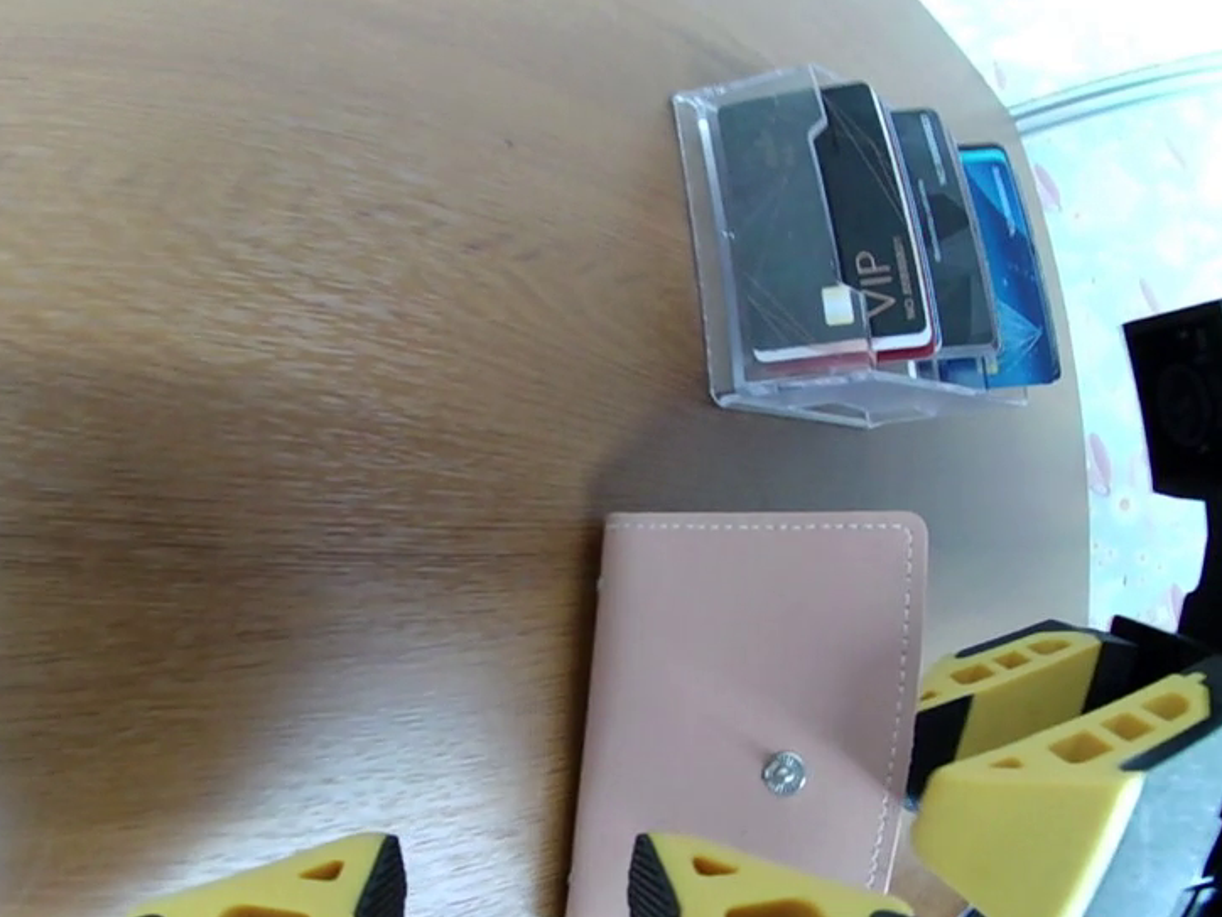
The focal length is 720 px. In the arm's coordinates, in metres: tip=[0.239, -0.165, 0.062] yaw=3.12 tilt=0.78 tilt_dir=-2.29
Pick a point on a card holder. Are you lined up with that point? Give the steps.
Card holder: pixel (758, 635)
Where the gripper would land if it went straight down: (389, 757)
Error right in the image: about 0.058 m
Error up in the image: about 0.026 m
Image right, in the arm's axes = (cos(yaw), sin(yaw)) = (cos(3.12), sin(3.12)) = (-1.000, 0.022)
Image up, in the arm's axes = (-sin(yaw), cos(yaw)) = (-0.022, -1.000)
Move = error right * image right + error up * image up = 0.058 * (-1.000, 0.022) + 0.026 * (-0.022, -1.000) = (-0.059, -0.025) m
Goal = tip + move = (0.239, -0.165) + (-0.059, -0.025) = (0.180, -0.190) m
Distance to move = sqrt((-0.059)^2 + (-0.025)^2) = 0.064 m
Lined up (within 0.02 m)? 0.064 >= 0.02, so no
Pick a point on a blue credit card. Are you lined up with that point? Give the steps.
Blue credit card: pixel (1030, 358)
Where the gripper would land if it went straight down: (389, 757)
Error right in the image: about 0.193 m
Error up in the image: about 0.105 m
Image right, in the arm's axes = (cos(yaw), sin(yaw)) = (cos(3.12), sin(3.12)) = (-1.000, 0.022)
Image up, in the arm's axes = (-sin(yaw), cos(yaw)) = (-0.022, -1.000)
Move = error right * image right + error up * image up = 0.193 * (-1.000, 0.022) + 0.105 * (-0.022, -1.000) = (-0.195, -0.101) m
Goal = tip + move = (0.239, -0.165) + (-0.195, -0.101) = (0.044, -0.266) m
Distance to move = sqrt((-0.195)^2 + (-0.101)^2) = 0.220 m
Lined up (within 0.02 m)? 0.220 >= 0.02, so no
